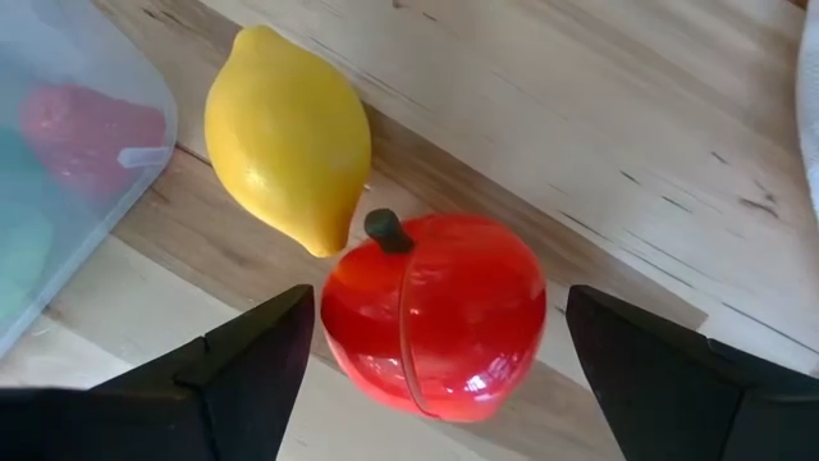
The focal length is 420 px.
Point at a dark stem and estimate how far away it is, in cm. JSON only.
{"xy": [381, 224], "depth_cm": 9.8}
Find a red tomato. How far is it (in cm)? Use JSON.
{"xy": [433, 307], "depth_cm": 9.2}
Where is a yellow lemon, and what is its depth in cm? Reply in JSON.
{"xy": [286, 117], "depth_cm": 9.9}
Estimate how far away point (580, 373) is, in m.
0.144
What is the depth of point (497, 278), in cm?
9.6
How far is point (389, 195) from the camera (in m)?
0.140
